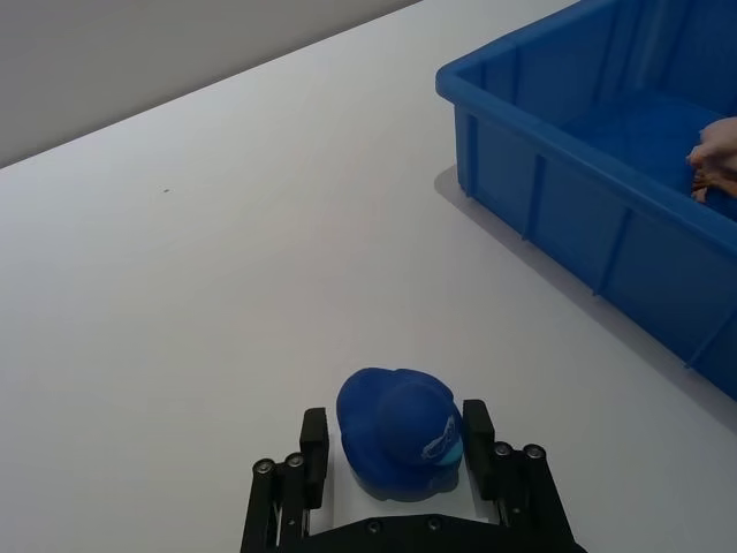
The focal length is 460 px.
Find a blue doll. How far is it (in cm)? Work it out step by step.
Position in the image: (401, 436)
Edges: (341, 434), (461, 434)
Size in the image = 461 − 341 = 120 px
Physical size ≈ 4.4 cm
Distance = focal length × physical size / size in the image = 460 × 4.4 / 120 = 16.9 cm
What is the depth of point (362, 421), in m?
0.167
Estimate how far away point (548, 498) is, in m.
0.143
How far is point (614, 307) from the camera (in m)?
0.207
